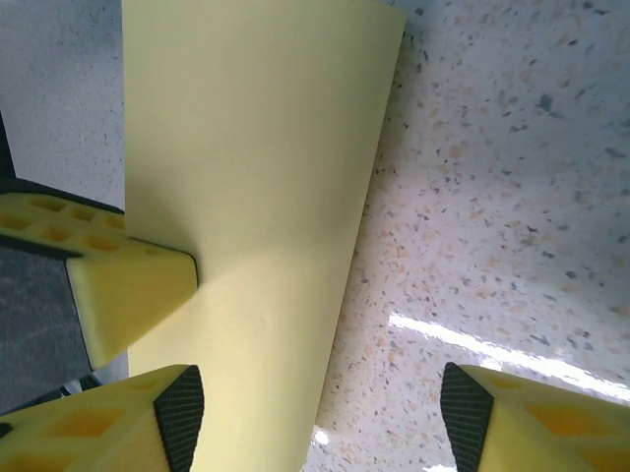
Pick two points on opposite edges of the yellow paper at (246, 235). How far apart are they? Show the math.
Real span ≈ 7.6 cm
Edge pixels: (131, 235), (355, 235)
Span in pixels = 355 − 131 = 224 px
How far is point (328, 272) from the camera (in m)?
0.138
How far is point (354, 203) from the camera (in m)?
0.133
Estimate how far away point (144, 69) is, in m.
0.109
